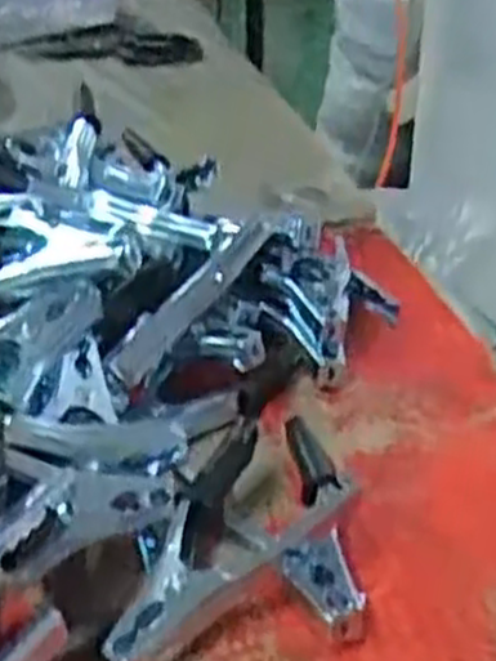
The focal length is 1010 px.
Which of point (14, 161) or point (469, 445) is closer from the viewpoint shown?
point (469, 445)

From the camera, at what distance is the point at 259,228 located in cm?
63.0

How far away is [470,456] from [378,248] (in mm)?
256

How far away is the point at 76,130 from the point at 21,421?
352 millimetres

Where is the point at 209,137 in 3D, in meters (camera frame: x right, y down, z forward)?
(-0.043, -0.210, 1.101)

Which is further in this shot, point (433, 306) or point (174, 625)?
point (433, 306)

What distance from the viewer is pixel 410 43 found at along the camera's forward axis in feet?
8.70

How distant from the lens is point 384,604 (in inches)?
18.84

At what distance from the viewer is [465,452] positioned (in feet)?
1.91

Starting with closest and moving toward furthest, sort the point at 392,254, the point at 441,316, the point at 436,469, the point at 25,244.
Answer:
the point at 436,469, the point at 25,244, the point at 441,316, the point at 392,254

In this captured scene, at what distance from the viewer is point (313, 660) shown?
44.5 cm

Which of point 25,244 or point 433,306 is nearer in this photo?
point 25,244

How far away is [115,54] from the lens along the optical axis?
130.8cm

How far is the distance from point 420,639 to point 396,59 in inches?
96.64

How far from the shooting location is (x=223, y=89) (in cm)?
117.0

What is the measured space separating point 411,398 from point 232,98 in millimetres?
609

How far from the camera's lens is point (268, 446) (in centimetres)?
57.3

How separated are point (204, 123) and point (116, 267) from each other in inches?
22.37

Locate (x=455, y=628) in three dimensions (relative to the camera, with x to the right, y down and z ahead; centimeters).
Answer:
(9.5, 13.7, 47.0)

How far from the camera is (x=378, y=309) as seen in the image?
0.72 meters

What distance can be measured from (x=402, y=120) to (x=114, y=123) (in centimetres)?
187.4

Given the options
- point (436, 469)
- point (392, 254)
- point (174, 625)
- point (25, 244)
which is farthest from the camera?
point (392, 254)

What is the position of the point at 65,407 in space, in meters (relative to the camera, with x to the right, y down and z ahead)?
(-0.095, 0.040, 0.520)
